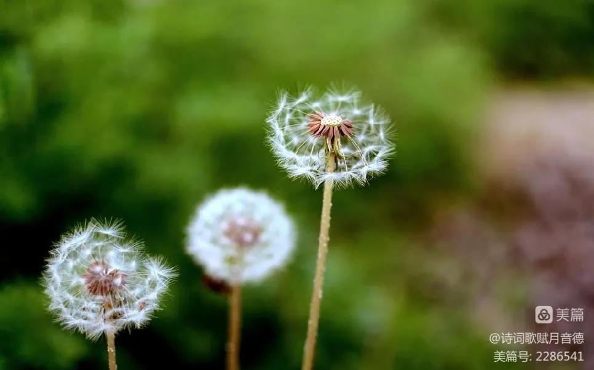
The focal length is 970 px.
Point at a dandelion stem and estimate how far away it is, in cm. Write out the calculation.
Position in the image: (320, 268)
Edges: (307, 369), (332, 153)
Size in pixels = sqrt((332 - 307)**2 + (369 - 153)**2) = 217 px
Real size ~ 7.7 cm
Distance = focal length * real size / size in pixels = 970 * 7.7 / 217 = 34.4 cm
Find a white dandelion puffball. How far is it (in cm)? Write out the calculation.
Position in the image: (103, 279)
Edges: (45, 268), (165, 292)
Size in pixels = sqrt((165 - 45)**2 + (292 - 268)**2) = 122 px
Real size ~ 4.4 cm
Distance = focal length * real size / size in pixels = 970 * 4.4 / 122 = 35.0 cm
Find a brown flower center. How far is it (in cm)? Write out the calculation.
Position in the image: (330, 129)
Edges: (309, 117), (350, 137)
Size in pixels = sqrt((350 - 309)**2 + (137 - 117)**2) = 46 px
Real size ~ 1.6 cm
Distance = focal length * real size / size in pixels = 970 * 1.6 / 46 = 33.7 cm
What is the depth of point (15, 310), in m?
0.429
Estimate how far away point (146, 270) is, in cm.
35.6
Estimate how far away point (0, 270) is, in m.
0.464
